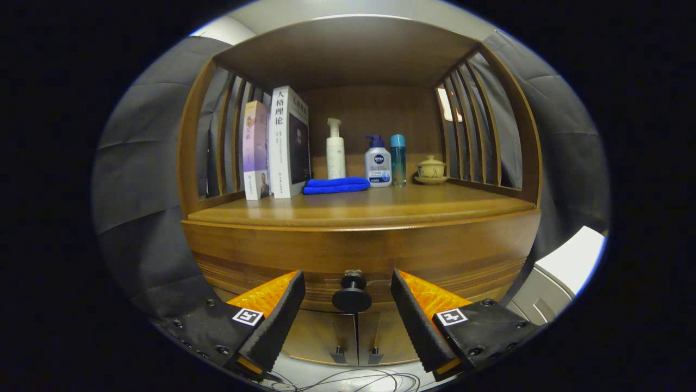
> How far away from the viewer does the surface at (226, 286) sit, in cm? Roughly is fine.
20 cm.
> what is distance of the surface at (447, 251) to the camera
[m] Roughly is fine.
0.17 m.
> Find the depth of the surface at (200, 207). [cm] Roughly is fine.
22 cm.
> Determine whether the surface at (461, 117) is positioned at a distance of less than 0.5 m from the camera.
Yes.
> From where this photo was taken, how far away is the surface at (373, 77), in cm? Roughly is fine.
39 cm.
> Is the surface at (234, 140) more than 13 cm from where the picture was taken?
Yes.
